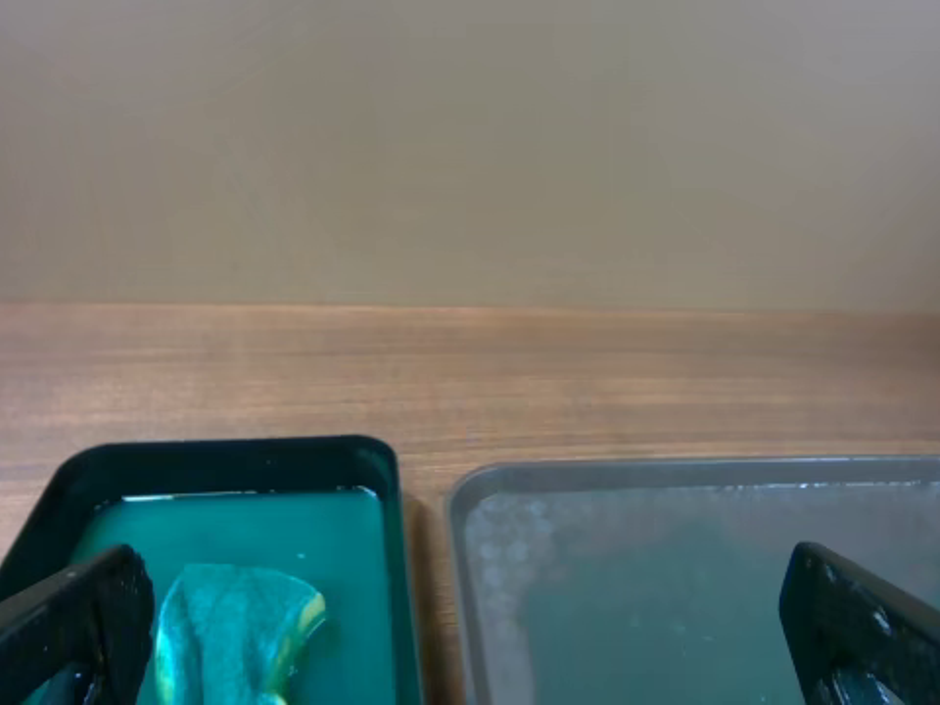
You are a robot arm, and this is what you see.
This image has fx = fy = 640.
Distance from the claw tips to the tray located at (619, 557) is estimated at 11.9 in.
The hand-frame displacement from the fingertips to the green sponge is 3.9 in left, 6.1 in down and 5.1 in forward.
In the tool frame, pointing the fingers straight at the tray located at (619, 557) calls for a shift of 3.5 in right and 7.8 in down.
